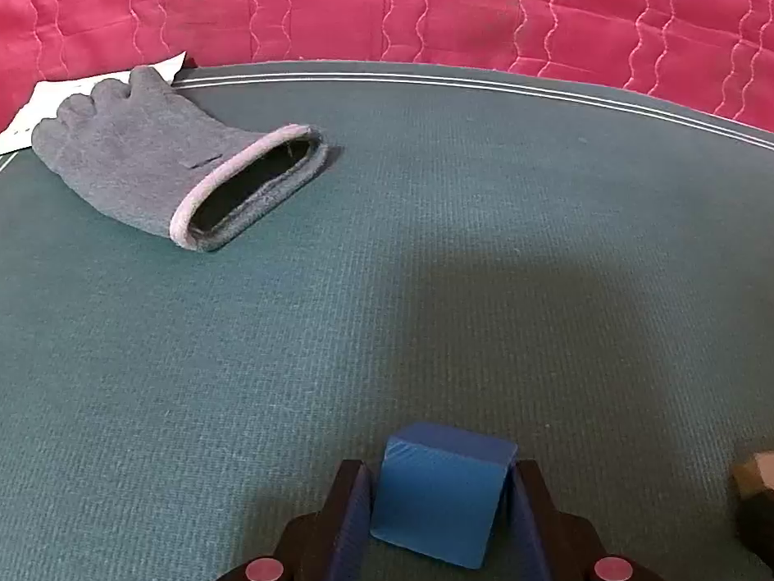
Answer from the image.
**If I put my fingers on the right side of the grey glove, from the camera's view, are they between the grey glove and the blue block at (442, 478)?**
Yes

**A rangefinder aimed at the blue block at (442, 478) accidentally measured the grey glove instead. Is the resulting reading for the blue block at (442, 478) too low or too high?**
Too high

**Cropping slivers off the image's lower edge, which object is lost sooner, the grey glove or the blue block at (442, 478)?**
The blue block

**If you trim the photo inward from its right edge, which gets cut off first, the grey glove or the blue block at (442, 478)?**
The blue block

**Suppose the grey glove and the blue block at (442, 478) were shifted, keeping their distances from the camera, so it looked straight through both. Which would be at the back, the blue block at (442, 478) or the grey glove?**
The grey glove

